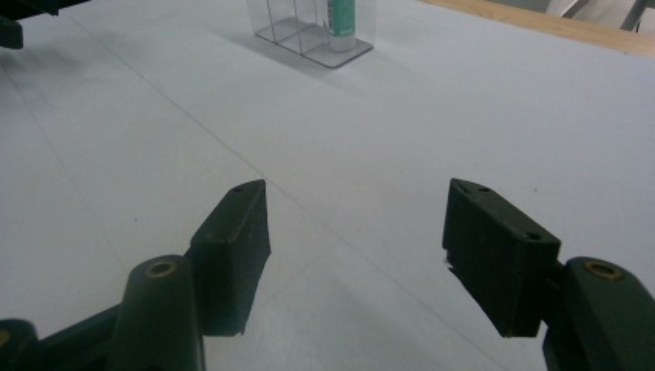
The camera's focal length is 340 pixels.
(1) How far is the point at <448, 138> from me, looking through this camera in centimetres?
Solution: 22.1
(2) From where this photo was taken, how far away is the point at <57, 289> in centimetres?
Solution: 17.2
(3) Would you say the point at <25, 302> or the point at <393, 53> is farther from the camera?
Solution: point at <393, 53>
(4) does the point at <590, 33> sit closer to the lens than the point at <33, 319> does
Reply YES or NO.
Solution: NO
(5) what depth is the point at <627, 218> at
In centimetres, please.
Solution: 17.2
